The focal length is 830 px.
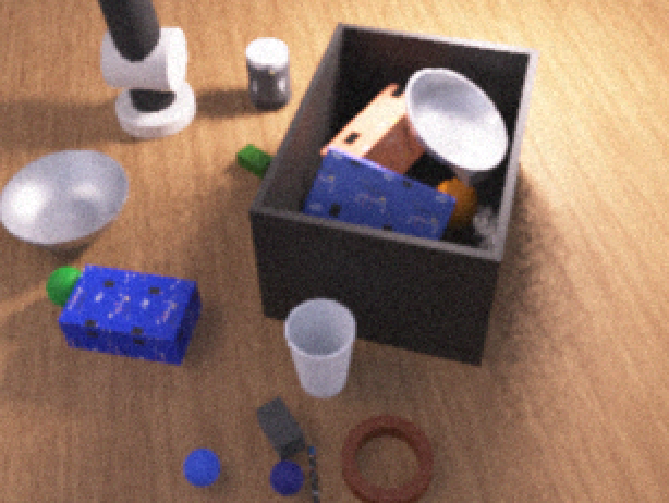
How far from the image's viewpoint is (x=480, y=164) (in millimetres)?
1137

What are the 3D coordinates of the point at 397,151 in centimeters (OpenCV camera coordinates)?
(9.3, -14.8, 121.3)

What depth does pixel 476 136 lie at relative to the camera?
1.18m

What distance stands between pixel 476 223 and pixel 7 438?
2.340ft

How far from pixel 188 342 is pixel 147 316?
74 millimetres

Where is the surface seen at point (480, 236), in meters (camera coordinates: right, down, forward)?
(0.217, -0.024, 1.241)

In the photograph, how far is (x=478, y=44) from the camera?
118.7 centimetres

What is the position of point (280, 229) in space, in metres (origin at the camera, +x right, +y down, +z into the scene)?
(-0.066, -0.027, 1.001)

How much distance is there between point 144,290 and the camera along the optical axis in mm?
1115

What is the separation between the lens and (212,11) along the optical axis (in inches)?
64.35

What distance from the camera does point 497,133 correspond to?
1.17m

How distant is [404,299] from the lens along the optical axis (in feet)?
3.40

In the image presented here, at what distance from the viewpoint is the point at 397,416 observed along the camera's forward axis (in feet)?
3.39

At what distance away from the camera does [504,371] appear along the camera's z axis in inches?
43.28
